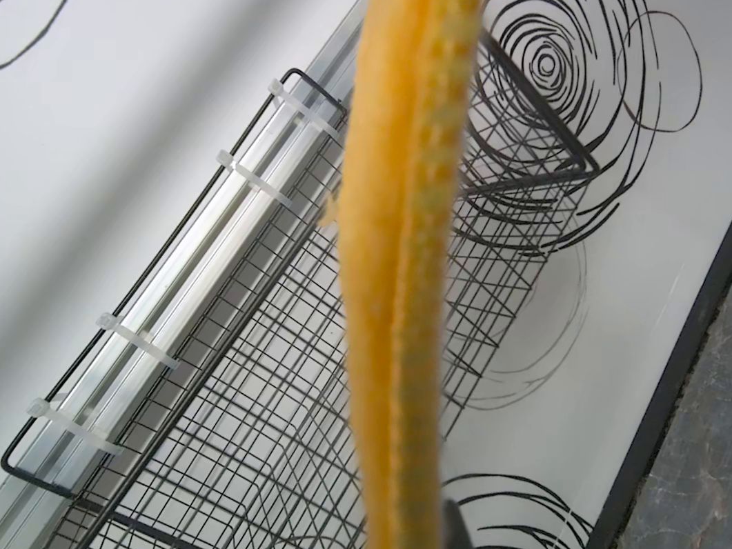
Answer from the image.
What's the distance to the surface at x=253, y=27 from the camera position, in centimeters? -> Approximately 31.1cm.
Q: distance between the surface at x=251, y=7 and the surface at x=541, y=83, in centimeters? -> The distance is about 25.5cm.
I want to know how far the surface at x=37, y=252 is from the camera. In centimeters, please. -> It's 28.8cm away.
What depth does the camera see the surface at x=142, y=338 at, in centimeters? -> 27.7cm from the camera.
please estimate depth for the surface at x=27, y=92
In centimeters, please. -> Somewhere near 27.8cm.
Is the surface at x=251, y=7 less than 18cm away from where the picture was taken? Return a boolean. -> false
